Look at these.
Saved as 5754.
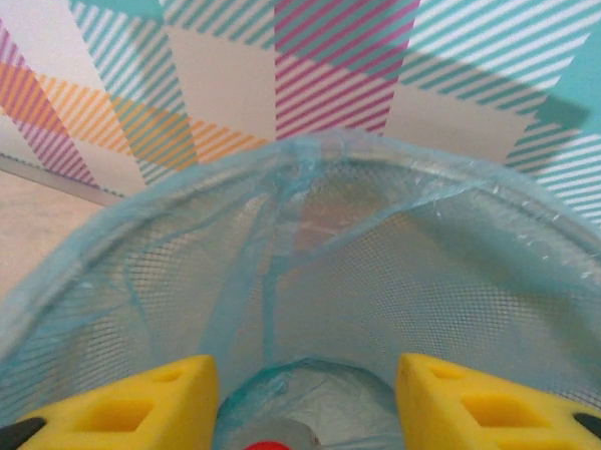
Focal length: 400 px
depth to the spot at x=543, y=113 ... 242 millimetres
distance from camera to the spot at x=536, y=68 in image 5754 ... 223 millimetres
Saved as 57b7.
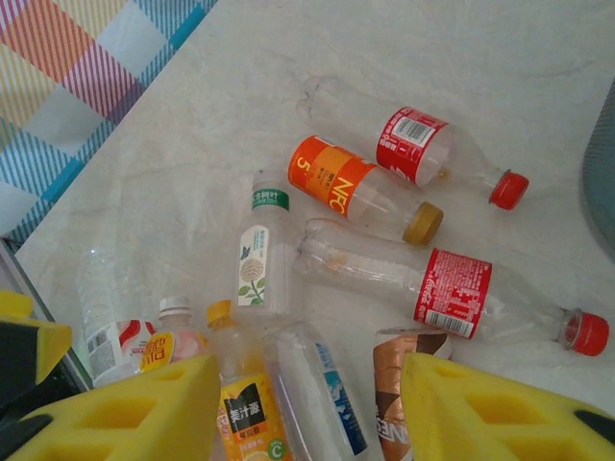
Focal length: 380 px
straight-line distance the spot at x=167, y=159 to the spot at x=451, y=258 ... 407 millimetres
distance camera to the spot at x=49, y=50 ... 542 millimetres
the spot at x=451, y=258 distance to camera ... 295 millimetres
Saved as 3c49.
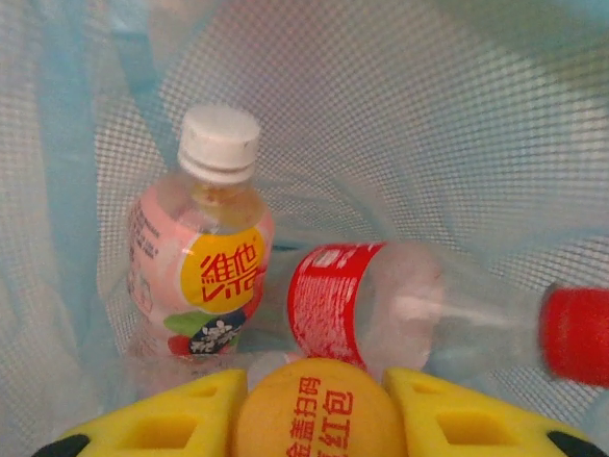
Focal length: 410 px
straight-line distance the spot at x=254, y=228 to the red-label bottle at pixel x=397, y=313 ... 65 millimetres
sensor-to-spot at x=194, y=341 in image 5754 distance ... 212 millimetres
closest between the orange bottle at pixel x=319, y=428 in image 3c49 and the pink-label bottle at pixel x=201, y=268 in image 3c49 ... The orange bottle
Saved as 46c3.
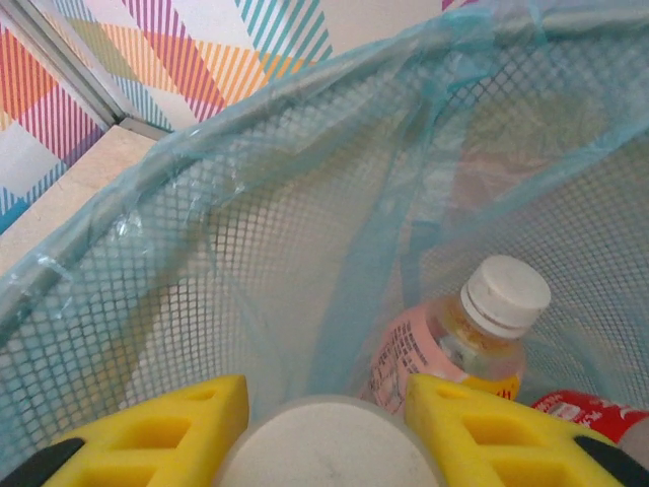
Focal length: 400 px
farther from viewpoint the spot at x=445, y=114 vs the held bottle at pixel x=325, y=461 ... The spot at x=445, y=114
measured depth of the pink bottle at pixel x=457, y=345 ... 172 millimetres
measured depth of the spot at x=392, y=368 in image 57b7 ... 277 millimetres
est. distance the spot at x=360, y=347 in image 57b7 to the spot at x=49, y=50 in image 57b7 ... 593 millimetres
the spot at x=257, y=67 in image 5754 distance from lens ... 291 millimetres
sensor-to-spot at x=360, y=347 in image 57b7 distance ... 348 millimetres
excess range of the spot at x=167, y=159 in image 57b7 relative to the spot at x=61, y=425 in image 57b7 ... 472 millimetres
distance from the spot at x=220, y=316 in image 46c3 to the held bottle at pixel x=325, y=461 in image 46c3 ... 82 millimetres
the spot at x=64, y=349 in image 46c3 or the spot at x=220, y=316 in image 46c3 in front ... The spot at x=64, y=349 in image 46c3
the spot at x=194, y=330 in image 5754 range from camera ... 207 millimetres
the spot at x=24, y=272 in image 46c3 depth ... 96 millimetres
